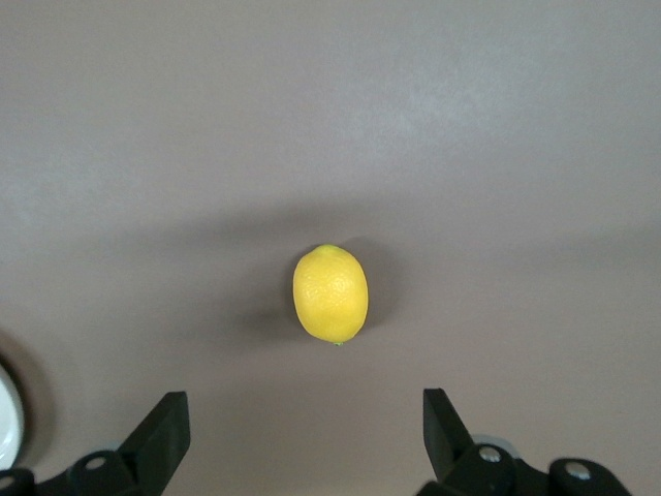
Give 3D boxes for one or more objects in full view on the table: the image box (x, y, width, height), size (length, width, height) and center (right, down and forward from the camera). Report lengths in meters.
- yellow lemon: [293, 245, 76, 99]; [0.080, 0.062, 0.048]; [0.002, 0.038, 0.355] m

